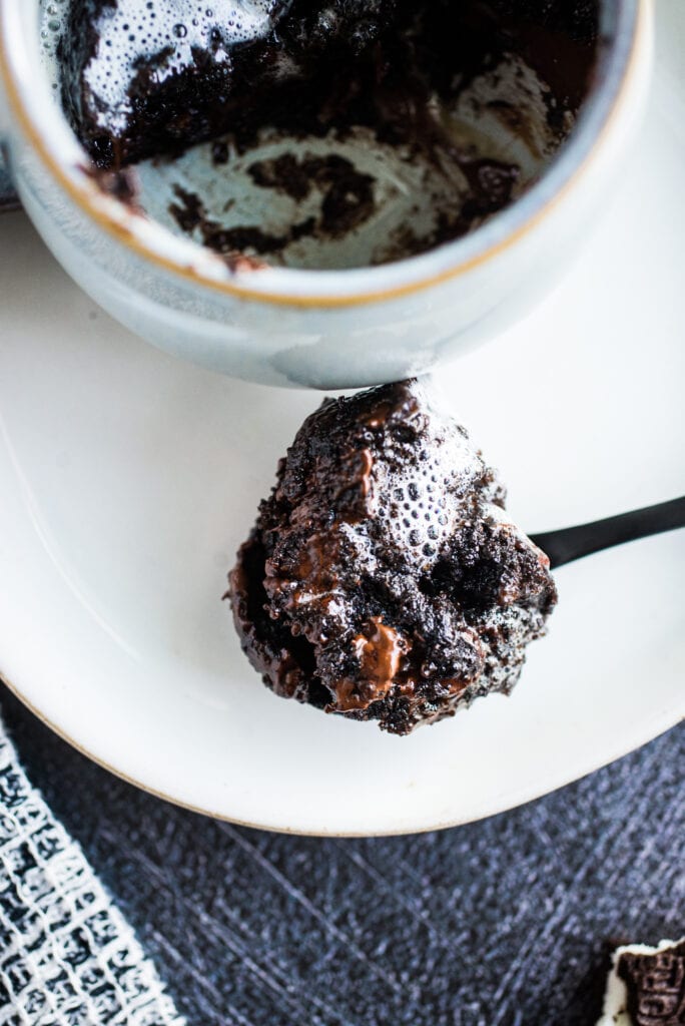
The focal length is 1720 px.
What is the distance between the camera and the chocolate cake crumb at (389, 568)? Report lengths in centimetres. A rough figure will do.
25 cm or so.
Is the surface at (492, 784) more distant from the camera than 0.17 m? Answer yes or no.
yes
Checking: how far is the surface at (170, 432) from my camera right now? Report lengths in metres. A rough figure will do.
The camera is 0.27 m from the surface at (170, 432).
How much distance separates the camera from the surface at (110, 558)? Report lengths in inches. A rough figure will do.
Roughly 11 in.
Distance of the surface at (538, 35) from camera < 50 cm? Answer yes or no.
yes
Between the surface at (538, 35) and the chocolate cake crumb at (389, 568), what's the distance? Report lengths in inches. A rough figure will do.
3 in
